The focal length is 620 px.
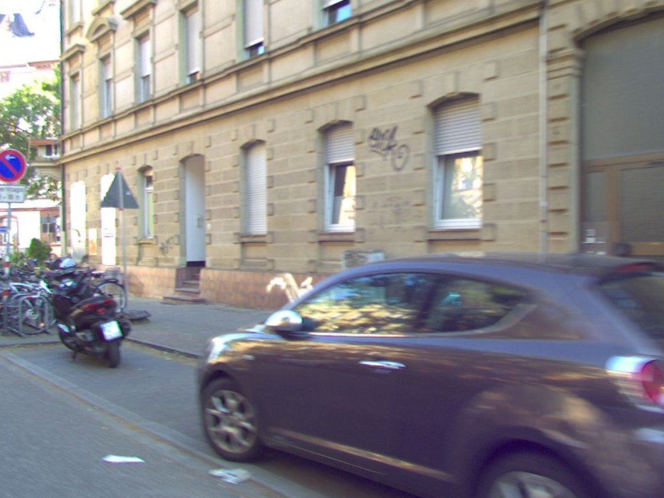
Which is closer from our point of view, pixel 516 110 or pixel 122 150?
pixel 516 110

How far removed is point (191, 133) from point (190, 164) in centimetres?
115

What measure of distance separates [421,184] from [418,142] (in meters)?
0.70

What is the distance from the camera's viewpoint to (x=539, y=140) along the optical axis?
8.52m

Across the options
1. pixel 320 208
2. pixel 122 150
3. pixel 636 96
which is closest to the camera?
pixel 636 96

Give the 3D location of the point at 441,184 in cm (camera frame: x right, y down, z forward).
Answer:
(183, -105, 1028)

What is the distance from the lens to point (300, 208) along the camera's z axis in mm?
12673

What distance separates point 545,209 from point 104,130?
53.7 ft

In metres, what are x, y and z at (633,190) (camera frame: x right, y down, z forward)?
(3.76, -0.70, 7.60)

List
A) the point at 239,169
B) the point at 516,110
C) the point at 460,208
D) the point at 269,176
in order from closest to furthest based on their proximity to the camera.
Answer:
the point at 516,110
the point at 460,208
the point at 269,176
the point at 239,169

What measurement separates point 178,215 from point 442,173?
345 inches

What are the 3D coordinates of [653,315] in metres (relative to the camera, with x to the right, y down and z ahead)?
(1.38, 0.28, 2.61)

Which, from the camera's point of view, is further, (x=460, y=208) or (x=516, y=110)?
(x=460, y=208)

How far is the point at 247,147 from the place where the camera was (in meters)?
14.4

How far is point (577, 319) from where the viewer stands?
8.70 feet

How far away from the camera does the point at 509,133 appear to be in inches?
351

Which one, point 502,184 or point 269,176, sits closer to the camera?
point 502,184

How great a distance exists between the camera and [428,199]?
33.1 ft

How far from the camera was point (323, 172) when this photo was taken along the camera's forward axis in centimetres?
1234

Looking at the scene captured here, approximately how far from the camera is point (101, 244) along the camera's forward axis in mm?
20963

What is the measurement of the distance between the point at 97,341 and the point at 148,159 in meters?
11.0

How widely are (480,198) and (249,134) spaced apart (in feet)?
20.3

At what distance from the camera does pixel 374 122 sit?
36.1 feet
